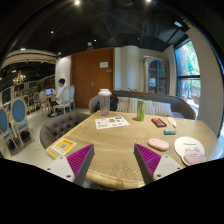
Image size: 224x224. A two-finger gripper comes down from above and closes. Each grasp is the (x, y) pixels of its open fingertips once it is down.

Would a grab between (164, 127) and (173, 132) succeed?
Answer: No

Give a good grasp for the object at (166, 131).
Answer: [[163, 130], [172, 136]]

